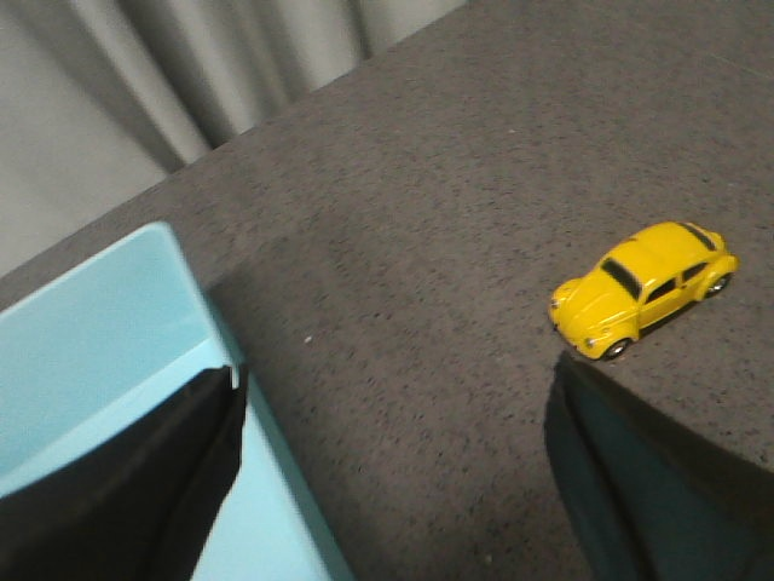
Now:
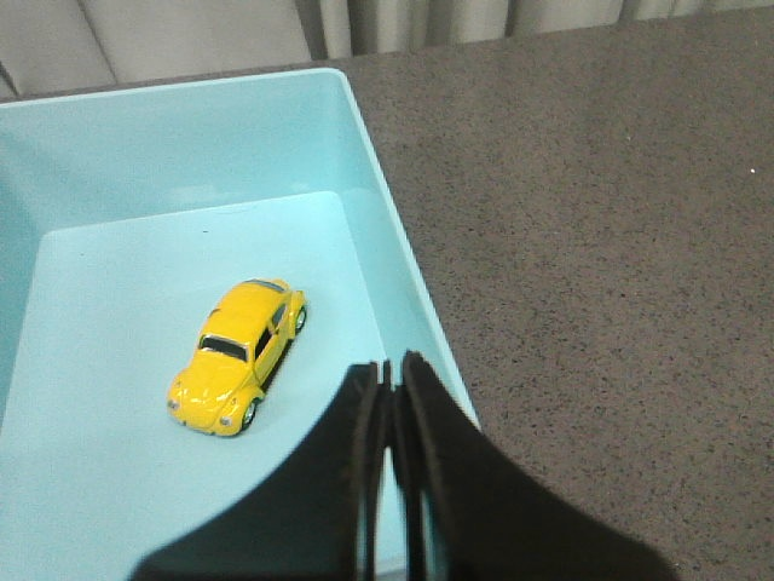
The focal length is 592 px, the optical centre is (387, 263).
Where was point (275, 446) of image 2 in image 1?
out of view
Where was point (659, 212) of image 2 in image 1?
[567, 209]
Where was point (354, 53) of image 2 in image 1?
[212, 146]
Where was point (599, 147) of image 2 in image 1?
[484, 155]
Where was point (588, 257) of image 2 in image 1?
[507, 297]
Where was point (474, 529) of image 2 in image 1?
on the gripper
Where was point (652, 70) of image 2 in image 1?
[515, 40]
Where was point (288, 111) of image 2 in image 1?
[122, 285]
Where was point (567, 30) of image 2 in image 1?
[418, 30]
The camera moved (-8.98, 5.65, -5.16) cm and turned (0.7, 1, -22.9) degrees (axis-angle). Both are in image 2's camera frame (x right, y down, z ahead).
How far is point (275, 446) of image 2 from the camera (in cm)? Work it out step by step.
Same point in image 1: out of view, so can't triangulate
Depth by eye ≈ 32.4 cm
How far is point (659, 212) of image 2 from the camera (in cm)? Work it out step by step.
Same point in image 1: (567, 209)
Lens distortion: small
Corrected for the turn = (567, 209) rotated by (-0.7, -1, 22.9) degrees = (561, 288)
Shift in x = 561 − 659 = -98 px
Pixels from centre = 561 − 387 = 174 px
Depth = (focal length × move right − pixels from centre × move ahead) ÷ shift = (592 × (-8.98) − 174 × (-5.16)) ÷ (-98) = (-5316.16 − (-897.84)) ÷ (-98) = -4418.32 ÷ (-98) = 45.1 cm
